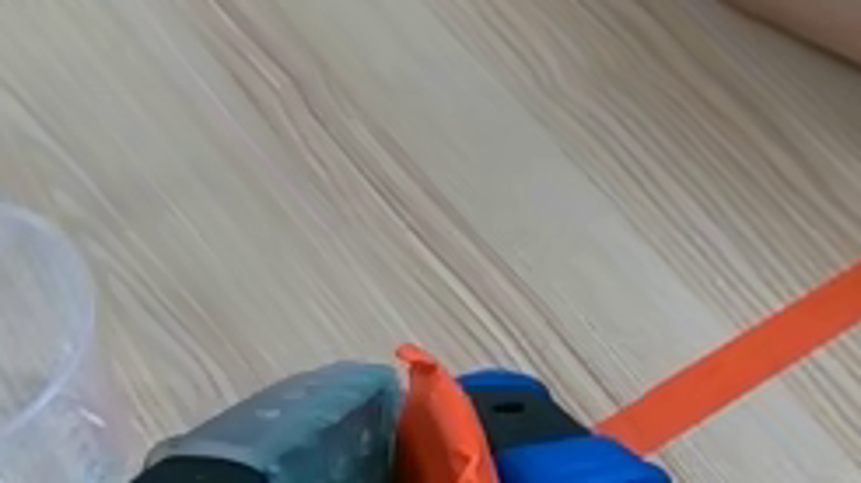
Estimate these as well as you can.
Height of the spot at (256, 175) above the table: 0 mm
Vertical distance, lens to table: 411 mm
